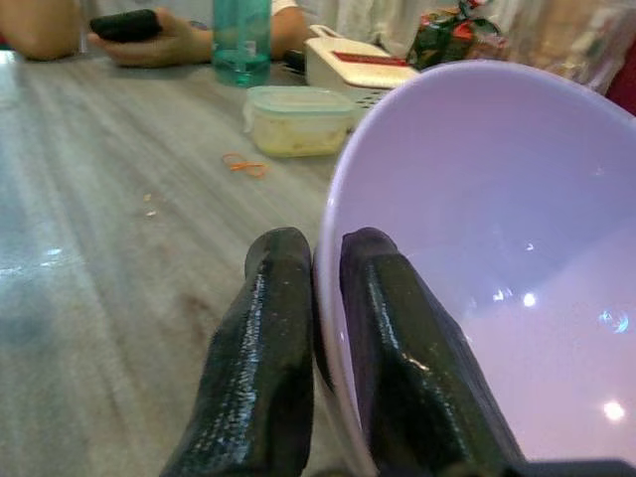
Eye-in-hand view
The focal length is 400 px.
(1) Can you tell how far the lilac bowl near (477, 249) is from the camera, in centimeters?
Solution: 14.3 centimeters.
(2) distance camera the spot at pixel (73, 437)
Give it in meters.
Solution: The spot at pixel (73, 437) sits about 0.132 meters away.
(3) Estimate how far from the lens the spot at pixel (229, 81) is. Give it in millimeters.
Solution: That's 478 millimeters.
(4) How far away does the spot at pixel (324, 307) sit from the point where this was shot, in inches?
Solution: About 3.1 inches from the camera.
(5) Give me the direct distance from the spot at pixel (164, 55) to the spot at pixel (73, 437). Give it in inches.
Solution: Best guess: 18.8 inches.
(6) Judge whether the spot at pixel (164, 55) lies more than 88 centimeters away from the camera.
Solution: no
